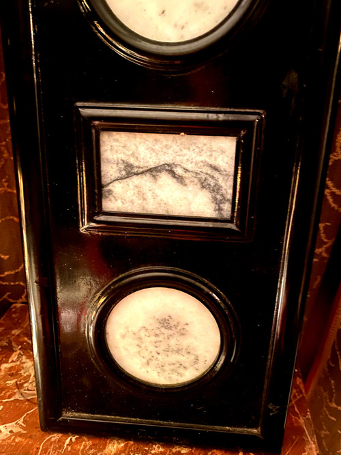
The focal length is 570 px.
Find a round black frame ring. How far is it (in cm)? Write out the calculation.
Pixel: (175, 283)
Edges: (88, 318), (239, 328)
Size in pixels = √((239 - 88)² + (328 - 318)²) = 151 px
Actual size ≈ 14.7 cm
Depth = focal length · actual size / size in pixels = 570 · 14.7 / 151 = 55.5 cm
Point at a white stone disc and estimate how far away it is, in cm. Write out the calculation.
Pixel: (162, 336)
Edges: (106, 321), (218, 350)
Size in pixels = √((218 - 106)² + (350 - 321)²) = 116 px
Actual size ≈ 11.5 cm
Depth = focal length · actual size / size in pixels = 570 · 11.5 / 116 = 56.5 cm
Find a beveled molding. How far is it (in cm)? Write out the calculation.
Pixel: (176, 126)
Edges: (78, 160), (256, 172)
Size in pixels = √((256 - 78)² + (172 - 160)²) = 178 px
Actual size ≈ 15.7 cm
Depth = focal length · actual size / size in pixels = 570 · 15.7 / 178 = 50.3 cm
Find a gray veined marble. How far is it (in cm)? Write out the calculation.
Pixel: (167, 173)
Edges: (101, 169), (232, 179)
Size in pixels = √((232 - 101)² + (179 - 169)²) = 131 px
Actual size ≈ 11.7 cm
Depth = focal length · actual size / size in pixels = 570 · 11.7 / 131 = 50.9 cm
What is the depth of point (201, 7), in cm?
46.5
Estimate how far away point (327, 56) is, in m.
0.46
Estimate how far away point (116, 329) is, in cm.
57.6
